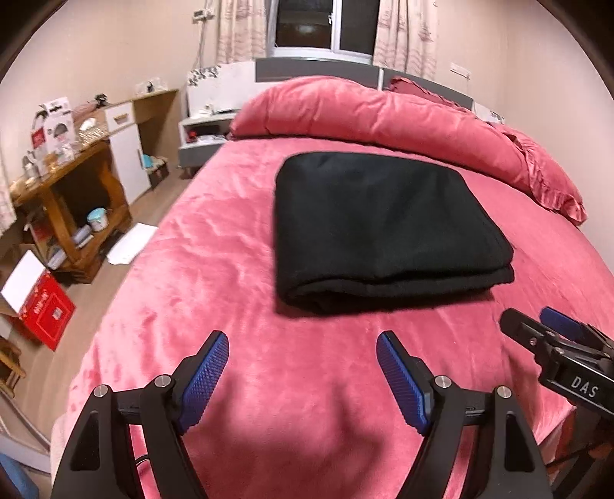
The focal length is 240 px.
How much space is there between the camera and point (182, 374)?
75 mm

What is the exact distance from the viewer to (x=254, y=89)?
136.9 centimetres

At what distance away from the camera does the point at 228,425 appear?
14.2 cm

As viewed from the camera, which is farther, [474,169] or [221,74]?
[221,74]

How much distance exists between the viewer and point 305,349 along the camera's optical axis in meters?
0.193

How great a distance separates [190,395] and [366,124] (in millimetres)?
731

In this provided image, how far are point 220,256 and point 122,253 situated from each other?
1.058m

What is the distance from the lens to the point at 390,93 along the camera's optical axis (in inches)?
23.79

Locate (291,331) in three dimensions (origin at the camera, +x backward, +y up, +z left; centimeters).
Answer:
(-20.6, -5.7, 1.0)

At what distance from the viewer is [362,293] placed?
0.194 meters

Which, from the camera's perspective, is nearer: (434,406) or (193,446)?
(434,406)

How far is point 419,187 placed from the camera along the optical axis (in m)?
0.267

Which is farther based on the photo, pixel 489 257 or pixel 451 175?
pixel 451 175

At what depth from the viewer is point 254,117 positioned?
59.0 centimetres

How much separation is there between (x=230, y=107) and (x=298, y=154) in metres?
1.656

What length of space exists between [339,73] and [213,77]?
3.113 feet

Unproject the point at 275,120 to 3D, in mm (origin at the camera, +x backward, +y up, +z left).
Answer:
(-597, 436, 78)

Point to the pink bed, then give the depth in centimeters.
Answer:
[230,237], 29.8 centimeters
